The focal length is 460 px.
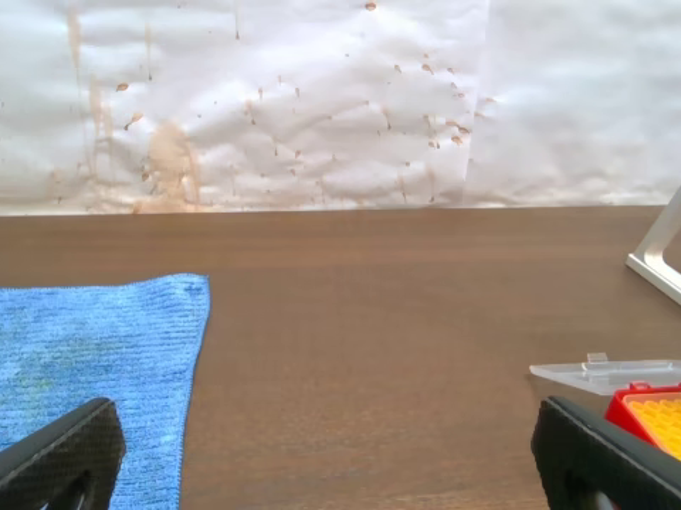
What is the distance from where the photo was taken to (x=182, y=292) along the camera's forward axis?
0.422m

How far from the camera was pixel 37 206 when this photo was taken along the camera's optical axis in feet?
1.877

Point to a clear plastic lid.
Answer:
[610, 371]

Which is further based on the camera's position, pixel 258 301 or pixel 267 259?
pixel 267 259

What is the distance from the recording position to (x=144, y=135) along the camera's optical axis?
55.5 cm

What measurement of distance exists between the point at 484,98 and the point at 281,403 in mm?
467

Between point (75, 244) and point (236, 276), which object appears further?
point (75, 244)

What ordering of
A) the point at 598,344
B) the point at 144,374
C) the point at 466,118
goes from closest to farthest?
the point at 144,374, the point at 598,344, the point at 466,118

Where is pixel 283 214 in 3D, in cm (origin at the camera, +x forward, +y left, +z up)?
(60.6, 7.7, 5.3)

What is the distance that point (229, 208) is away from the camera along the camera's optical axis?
611mm

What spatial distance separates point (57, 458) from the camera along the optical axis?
76mm

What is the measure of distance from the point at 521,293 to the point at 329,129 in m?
0.301

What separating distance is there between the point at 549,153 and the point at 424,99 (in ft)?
0.645

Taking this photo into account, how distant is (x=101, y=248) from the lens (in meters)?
0.501

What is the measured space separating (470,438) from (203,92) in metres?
0.468

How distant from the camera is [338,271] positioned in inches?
19.15

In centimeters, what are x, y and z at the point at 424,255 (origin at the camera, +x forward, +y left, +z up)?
(52.5, -9.4, -0.1)

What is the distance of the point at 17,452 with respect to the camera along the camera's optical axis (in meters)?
0.071
